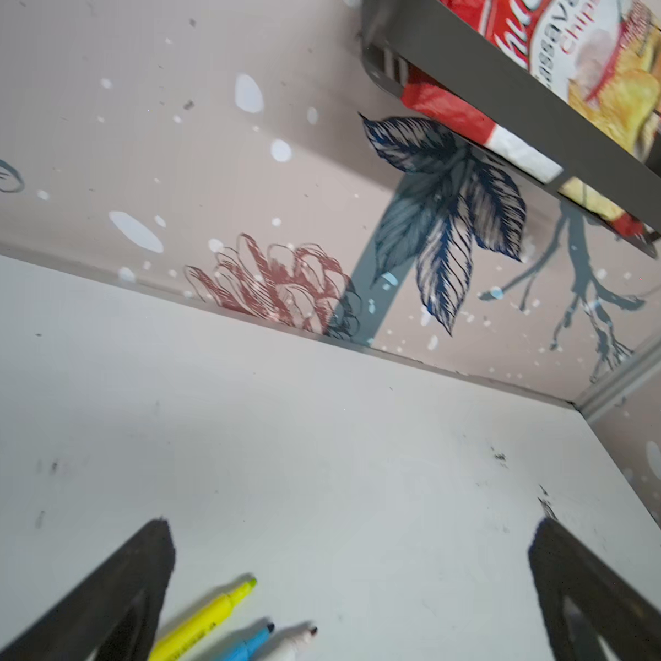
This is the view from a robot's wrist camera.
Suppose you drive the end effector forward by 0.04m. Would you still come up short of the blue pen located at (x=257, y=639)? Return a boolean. true
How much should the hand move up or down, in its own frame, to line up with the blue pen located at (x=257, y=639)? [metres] 0.219m down
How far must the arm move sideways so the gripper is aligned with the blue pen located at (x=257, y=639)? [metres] 0.063m left
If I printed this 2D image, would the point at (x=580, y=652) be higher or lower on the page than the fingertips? lower
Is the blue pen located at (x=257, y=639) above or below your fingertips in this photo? below
